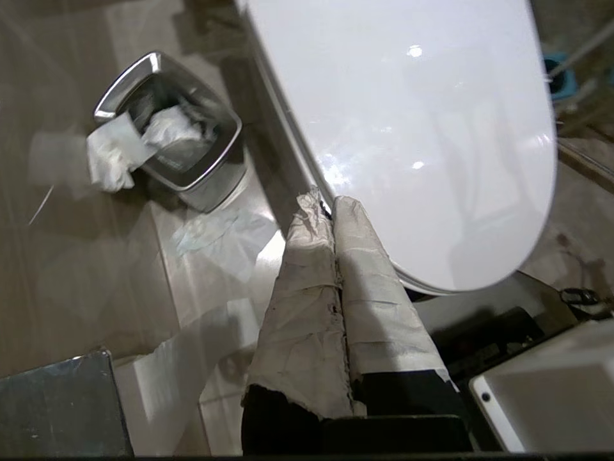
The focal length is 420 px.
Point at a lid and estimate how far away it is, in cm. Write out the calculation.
Position in the image: (423, 114)
Edges: (300, 147), (557, 147)
Span in pixels = 557 − 300 = 257 px
Physical span ≈ 35.8 cm
Distance = focal length × physical span ÷ span in pixels = 420 × 35.8 ÷ 257 = 58.5 cm
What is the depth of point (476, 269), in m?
0.56
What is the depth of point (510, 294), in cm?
73.7
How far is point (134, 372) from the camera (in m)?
0.37
